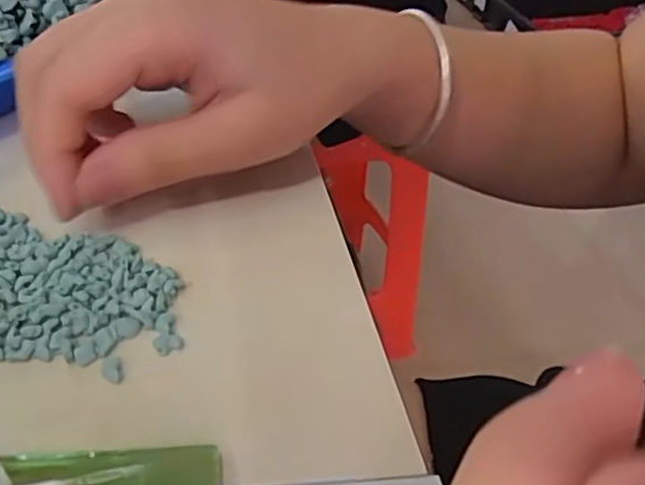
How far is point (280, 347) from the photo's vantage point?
0.186 meters

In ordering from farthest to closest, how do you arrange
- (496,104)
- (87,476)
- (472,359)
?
(472,359) > (496,104) > (87,476)

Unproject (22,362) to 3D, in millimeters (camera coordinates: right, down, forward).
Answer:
(-80, 32, 167)

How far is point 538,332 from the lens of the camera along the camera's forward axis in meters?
1.233

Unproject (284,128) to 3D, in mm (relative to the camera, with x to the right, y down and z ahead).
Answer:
(-13, -37, 215)

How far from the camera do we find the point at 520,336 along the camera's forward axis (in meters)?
1.237

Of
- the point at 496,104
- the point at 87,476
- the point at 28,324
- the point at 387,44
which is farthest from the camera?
the point at 496,104

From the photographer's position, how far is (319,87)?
0.217 metres

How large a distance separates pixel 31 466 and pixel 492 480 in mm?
104

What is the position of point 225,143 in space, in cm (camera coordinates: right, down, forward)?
(-3.1, -3.2, 20.6)

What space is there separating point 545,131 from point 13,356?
24.4 centimetres

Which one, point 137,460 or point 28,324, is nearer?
point 137,460

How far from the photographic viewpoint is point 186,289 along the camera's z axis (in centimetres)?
19.5

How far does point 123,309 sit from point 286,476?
0.065m

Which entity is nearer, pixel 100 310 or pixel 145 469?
pixel 145 469

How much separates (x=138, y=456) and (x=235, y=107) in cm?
10.7

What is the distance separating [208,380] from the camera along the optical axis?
0.173m

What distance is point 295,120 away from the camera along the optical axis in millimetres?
216

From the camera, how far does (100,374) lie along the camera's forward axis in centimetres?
16.8

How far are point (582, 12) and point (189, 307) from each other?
245.8 centimetres

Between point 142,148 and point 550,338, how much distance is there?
1134 millimetres

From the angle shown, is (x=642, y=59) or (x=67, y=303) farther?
(x=642, y=59)

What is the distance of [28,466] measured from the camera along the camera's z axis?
0.141m
